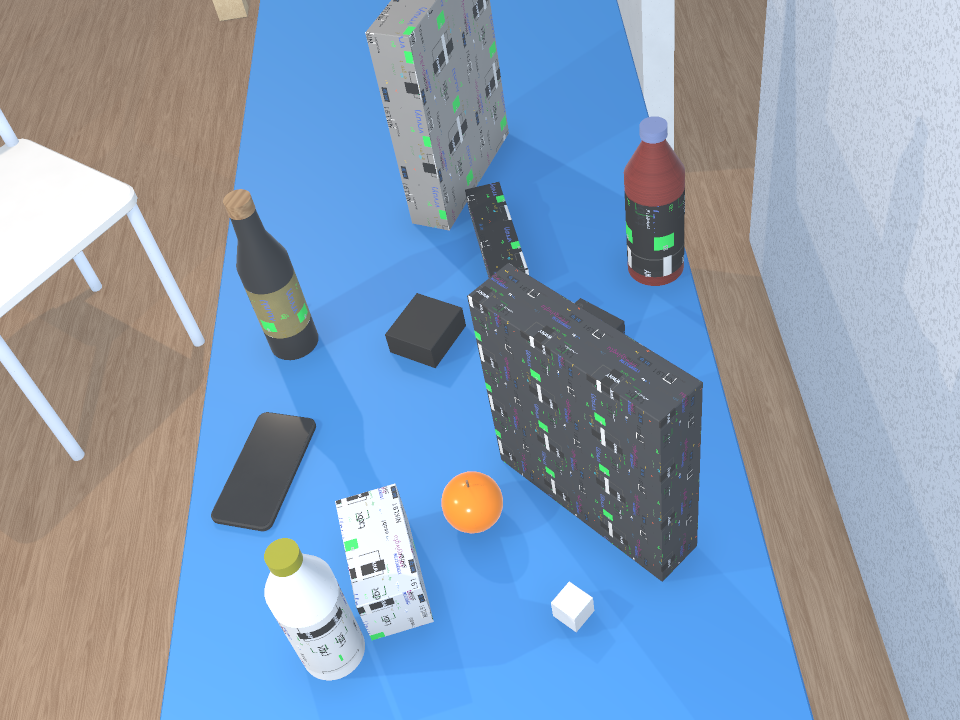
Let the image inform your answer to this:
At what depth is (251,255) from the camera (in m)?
1.168

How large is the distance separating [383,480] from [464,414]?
11.9 cm

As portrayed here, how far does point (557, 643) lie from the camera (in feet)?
3.296

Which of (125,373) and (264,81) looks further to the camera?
(125,373)

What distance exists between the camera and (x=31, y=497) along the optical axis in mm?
2295

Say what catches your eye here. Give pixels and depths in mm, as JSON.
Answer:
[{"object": "box", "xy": [383, 562], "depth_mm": 1007}]

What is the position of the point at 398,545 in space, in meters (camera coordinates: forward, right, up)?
(1.016, -0.078, -0.177)

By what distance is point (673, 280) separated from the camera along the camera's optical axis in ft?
4.215

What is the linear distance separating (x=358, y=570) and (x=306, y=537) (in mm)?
134

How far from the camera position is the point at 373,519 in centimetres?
103.9

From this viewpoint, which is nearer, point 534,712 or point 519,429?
point 534,712

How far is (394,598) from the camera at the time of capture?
98.6 cm

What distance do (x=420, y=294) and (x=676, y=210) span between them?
0.317 m

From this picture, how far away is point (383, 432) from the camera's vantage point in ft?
3.924

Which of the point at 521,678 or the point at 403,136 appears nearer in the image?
the point at 521,678

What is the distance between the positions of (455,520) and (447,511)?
0.48 inches

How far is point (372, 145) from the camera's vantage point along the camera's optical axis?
60.60 inches

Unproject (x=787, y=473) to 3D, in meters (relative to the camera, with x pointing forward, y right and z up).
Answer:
(2.079, 0.599, -0.221)
